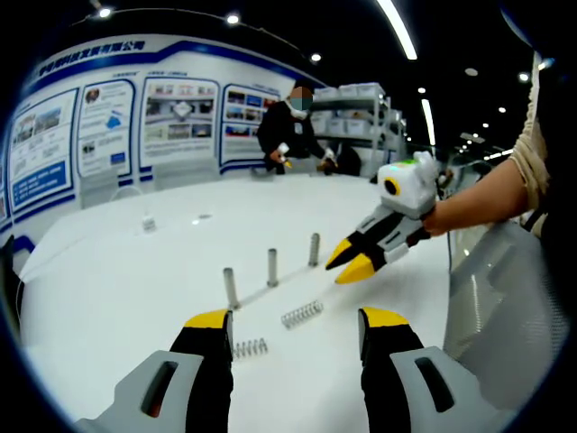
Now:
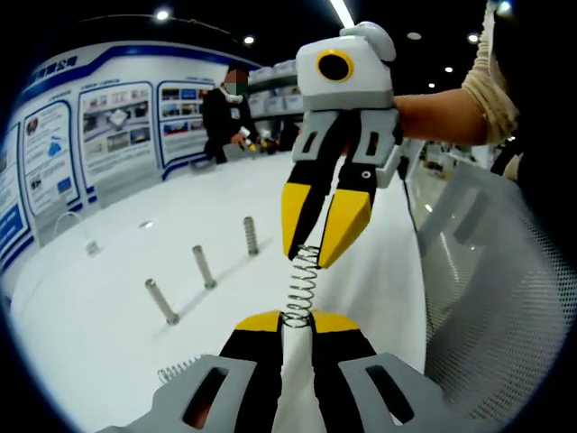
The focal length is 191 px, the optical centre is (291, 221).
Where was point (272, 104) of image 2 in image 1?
[334, 125]
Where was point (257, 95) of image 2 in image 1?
[320, 113]
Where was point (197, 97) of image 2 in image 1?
[262, 106]
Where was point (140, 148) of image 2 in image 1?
[200, 142]
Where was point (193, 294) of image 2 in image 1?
[255, 288]
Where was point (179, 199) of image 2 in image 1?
[240, 201]
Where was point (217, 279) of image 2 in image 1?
[280, 280]
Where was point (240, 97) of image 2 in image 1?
[304, 114]
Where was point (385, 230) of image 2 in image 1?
[424, 267]
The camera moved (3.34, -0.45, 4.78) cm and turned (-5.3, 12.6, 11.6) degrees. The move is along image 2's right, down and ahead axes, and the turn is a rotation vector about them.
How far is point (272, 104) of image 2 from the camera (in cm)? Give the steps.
Same point in image 1: (334, 125)
Lens distortion: too large to triangulate
Depth by eye ≈ 228.3 cm
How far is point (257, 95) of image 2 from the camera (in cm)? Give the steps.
Same point in image 1: (320, 113)
Lens distortion: too large to triangulate
Depth by eye ≈ 264.0 cm
